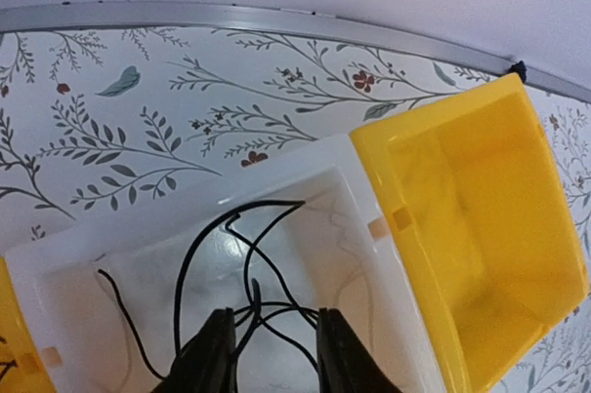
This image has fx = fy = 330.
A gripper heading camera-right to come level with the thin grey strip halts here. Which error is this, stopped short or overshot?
Overshot
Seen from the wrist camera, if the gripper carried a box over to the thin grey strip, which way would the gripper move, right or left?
Left
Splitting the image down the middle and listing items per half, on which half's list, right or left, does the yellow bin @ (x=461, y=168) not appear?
Left
